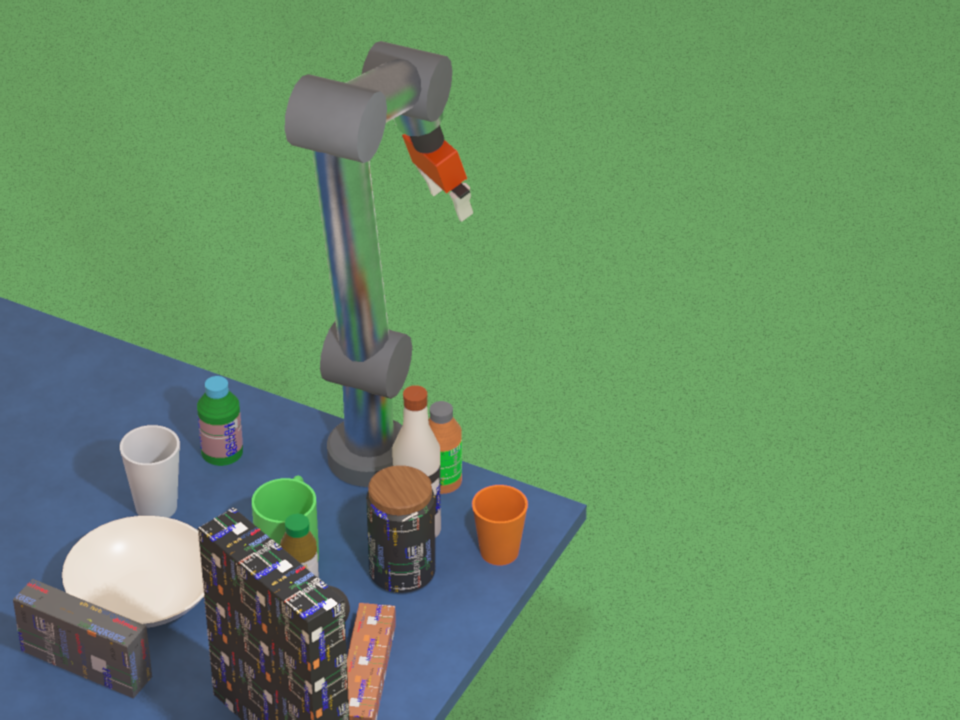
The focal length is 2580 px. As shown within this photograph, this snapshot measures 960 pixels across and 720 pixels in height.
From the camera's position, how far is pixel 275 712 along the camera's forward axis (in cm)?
300.5

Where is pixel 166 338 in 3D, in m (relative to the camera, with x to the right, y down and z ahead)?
(-0.585, -0.040, 4.813)

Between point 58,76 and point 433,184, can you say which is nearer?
point 433,184

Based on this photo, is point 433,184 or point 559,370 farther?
point 559,370

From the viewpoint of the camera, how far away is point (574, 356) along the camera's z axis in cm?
477.5

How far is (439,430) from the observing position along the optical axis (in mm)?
3335

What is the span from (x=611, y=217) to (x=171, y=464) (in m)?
1.97

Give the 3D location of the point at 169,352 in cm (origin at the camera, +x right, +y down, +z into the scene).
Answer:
(-57.6, -1.4, 478.2)

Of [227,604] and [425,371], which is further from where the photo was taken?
[425,371]

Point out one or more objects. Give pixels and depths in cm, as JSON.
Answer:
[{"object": "bottle", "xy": [447, 445], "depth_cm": 334.1}, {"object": "box", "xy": [369, 659], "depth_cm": 312.0}]

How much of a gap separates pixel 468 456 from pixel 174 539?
132.9cm

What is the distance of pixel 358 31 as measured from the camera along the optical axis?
5.61m

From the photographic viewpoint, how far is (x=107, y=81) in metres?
5.46

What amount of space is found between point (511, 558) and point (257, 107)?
2.29 m

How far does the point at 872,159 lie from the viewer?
5.25 metres

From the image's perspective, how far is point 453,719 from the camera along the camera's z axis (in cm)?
409.4

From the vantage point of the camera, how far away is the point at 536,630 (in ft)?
13.92

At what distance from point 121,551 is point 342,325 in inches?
15.98
